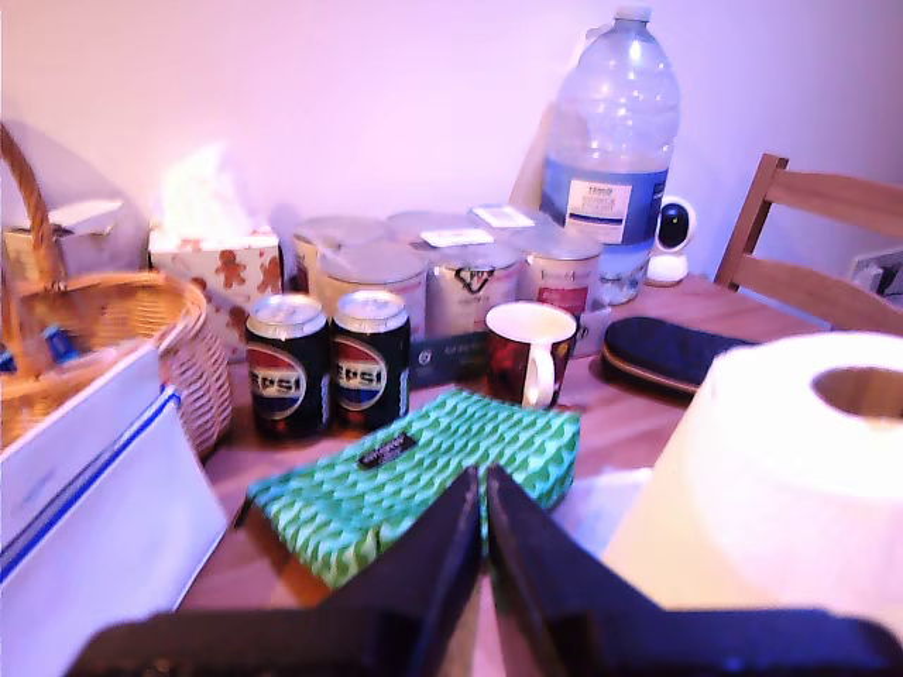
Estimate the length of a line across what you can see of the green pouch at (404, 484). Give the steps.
Physical size ≈ 22.6 cm
Edge pixels: (277, 532), (578, 420)
Apparent size = √((578 − 277)² + (532 − 420)²) = 321 px
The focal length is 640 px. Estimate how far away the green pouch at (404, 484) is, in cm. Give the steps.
Depth = focal length × physical size / apparent size = 640 × 22.6 / 321 = 45.1 cm
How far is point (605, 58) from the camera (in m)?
0.73
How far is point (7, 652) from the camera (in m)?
0.26
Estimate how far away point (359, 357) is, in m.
0.51
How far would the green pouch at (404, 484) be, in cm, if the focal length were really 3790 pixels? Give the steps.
Depth = focal length × physical size / apparent size = 3790 × 22.6 / 321 = 266.8 cm
